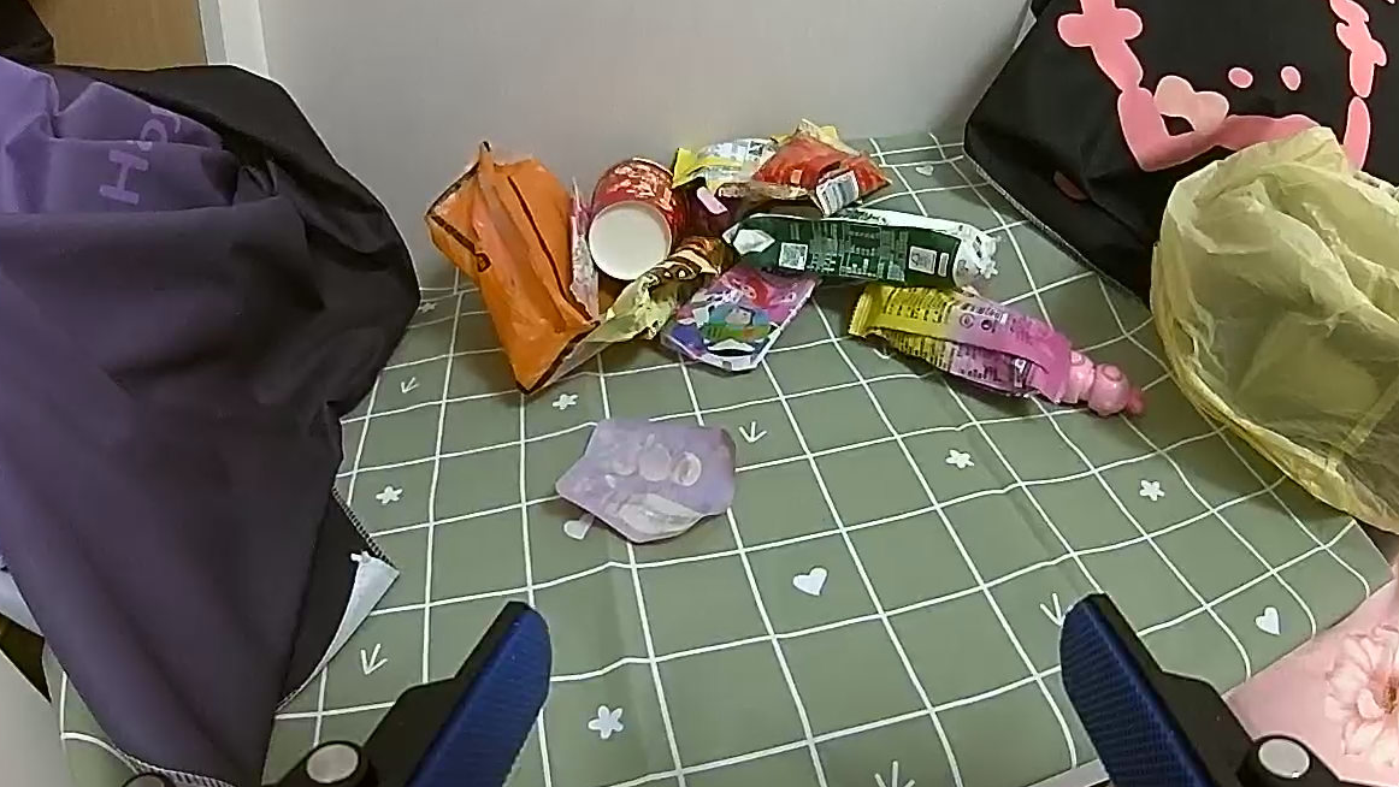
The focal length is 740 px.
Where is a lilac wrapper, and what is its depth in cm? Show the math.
Position in the image: (649, 478)
Endpoints: (558, 481), (735, 481)
Size in the image = 735 - 558 = 177 px
Actual size: about 8.4 cm
Distance from the camera = focal length * actual size / size in the image = 740 * 8.4 / 177 = 35.1 cm
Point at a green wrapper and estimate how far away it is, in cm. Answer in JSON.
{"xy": [860, 249], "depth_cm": 43.4}
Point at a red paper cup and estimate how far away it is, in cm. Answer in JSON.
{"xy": [631, 219], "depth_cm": 42.1}
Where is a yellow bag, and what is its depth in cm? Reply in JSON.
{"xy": [1329, 339], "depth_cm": 28.7}
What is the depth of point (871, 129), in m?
0.532
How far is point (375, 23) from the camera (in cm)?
38.2
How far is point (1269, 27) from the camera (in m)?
0.417
